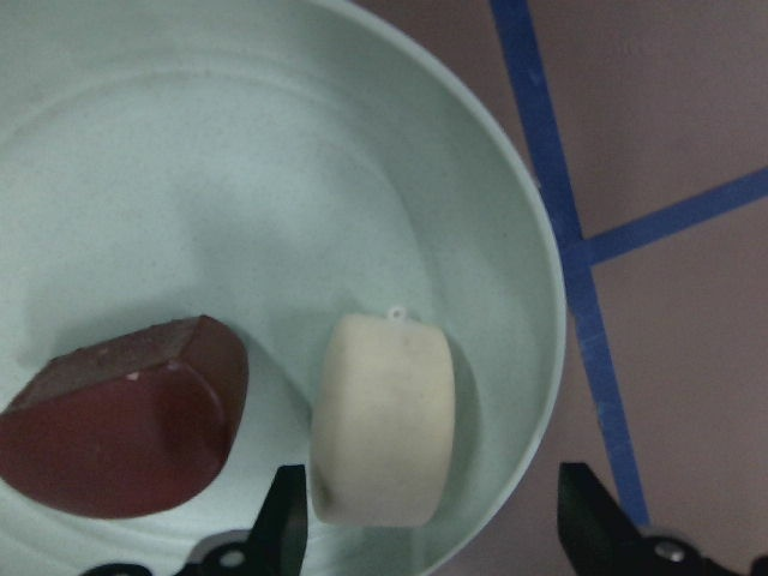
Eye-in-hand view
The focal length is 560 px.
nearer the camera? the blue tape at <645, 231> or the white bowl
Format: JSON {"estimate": "white bowl"}
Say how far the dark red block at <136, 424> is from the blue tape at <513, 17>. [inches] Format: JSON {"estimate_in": 5.3}
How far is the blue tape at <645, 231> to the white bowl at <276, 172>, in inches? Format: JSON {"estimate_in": 4.4}
